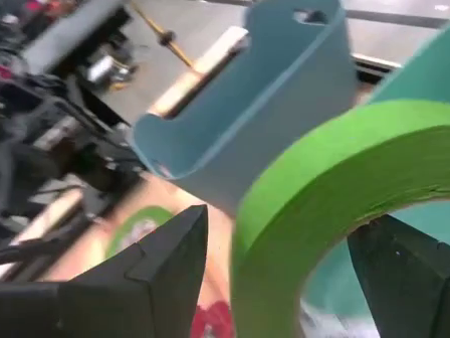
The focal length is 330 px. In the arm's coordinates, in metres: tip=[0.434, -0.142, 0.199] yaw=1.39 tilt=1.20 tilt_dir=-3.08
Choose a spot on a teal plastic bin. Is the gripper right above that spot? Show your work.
Teal plastic bin: at (284, 87)
Going straight down, the gripper lands at: (280, 214)
Error right in the picture ≈ -0.024 m
Error up in the picture ≈ 0.206 m
Picture right, in the arm's axes = (cos(yaw), sin(yaw)) = (cos(1.39), sin(1.39)) = (0.180, 0.984)
Picture up, in the arm's axes = (-sin(yaw), cos(yaw)) = (-0.984, 0.180)
Move = error right × picture right + error up × picture up = -0.024 × (0.180, 0.984) + 0.206 × (-0.984, 0.180) = (-0.207, 0.013) m
Target = tip + move = (0.434, -0.142) + (-0.207, 0.013) = (0.227, -0.129) m
Distance to move = √((-0.207)² + 0.013²) = 0.207 m
Lined up (within 0.02 m)? 0.207 ≥ 0.02, so no
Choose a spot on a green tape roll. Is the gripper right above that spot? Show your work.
Green tape roll: at (407, 152)
Going straight down, the gripper lands at: (280, 214)
Error right in the picture ≈ 0.043 m
Error up in the picture ≈ -0.005 m, after correcting for the viewing angle (in raw pixels, the point is above the landing spot)
Picture right, in the arm's axes = (cos(yaw), sin(yaw)) = (cos(1.39), sin(1.39)) = (0.180, 0.984)
Picture up, in the arm's axes = (-sin(yaw), cos(yaw)) = (-0.984, 0.180)
Move = error right × picture right + error up × picture up = 0.043 × (0.180, 0.984) + (-0.005) × (-0.984, 0.180) = (0.013, 0.041) m
Target = tip + move = (0.434, -0.142) + (0.013, 0.041) = (0.447, -0.101) m
Distance to move = √(0.013² + 0.041²) = 0.043 m
Lined up (within 0.02 m)? 0.043 ≥ 0.02, so no
